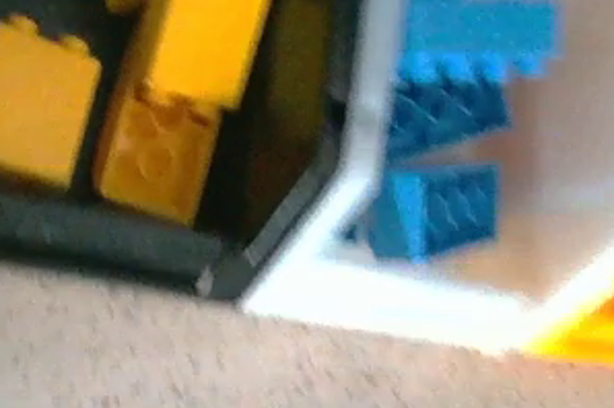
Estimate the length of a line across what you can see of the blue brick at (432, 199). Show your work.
Actual size ≈ 3.1 cm
Edge pixels: (432, 167), (432, 256)
Apparent size = 256 - 167 = 89 px
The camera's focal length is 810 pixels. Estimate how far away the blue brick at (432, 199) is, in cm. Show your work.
Distance from the camera = focal length * actual size / apparent size = 810 * 3.1 / 89 = 28.2 cm
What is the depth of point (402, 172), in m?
0.269
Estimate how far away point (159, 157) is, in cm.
25.4
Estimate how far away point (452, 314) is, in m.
0.284
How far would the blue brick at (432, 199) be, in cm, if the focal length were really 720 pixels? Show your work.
Distance from the camera = focal length * actual size / apparent size = 720 * 3.1 / 89 = 25.1 cm
